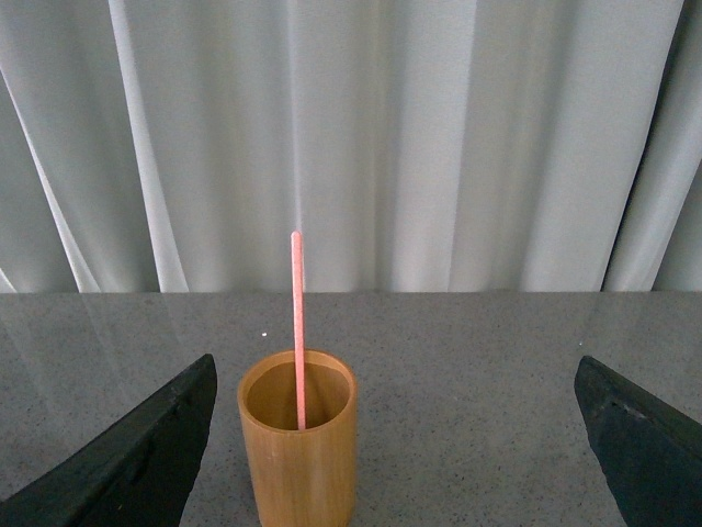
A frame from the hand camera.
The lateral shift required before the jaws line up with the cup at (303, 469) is 0.040 m left.
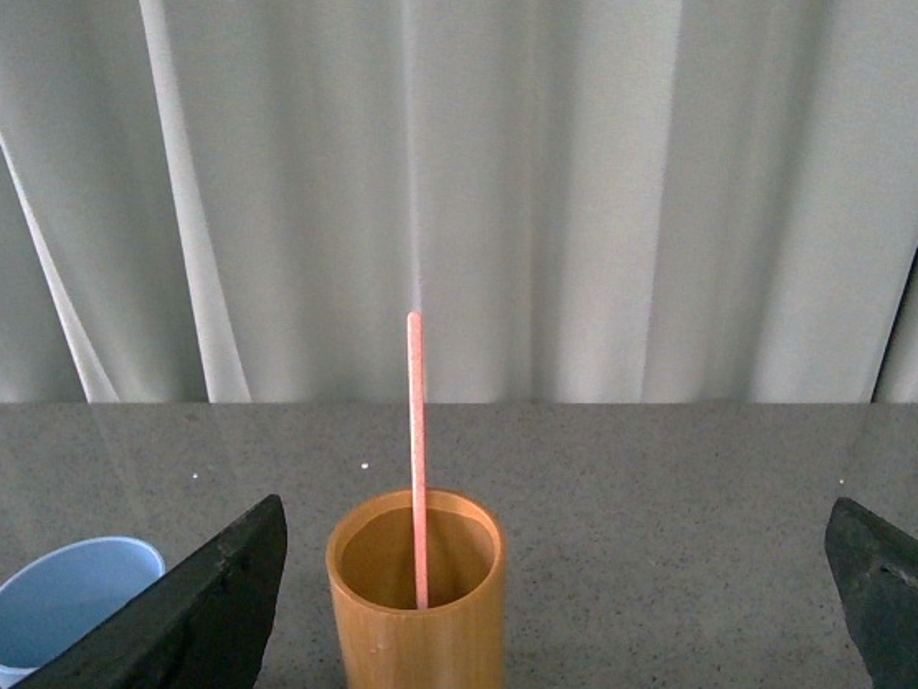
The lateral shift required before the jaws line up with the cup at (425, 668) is 0.036 m left.
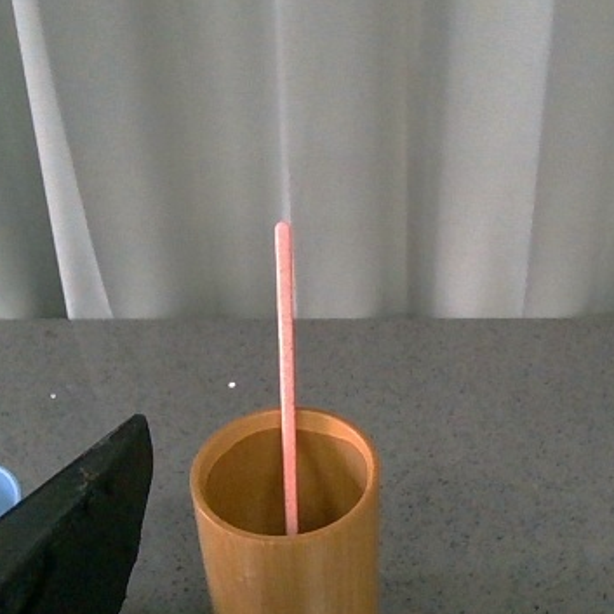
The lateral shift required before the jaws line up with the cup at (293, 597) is 0.038 m left.
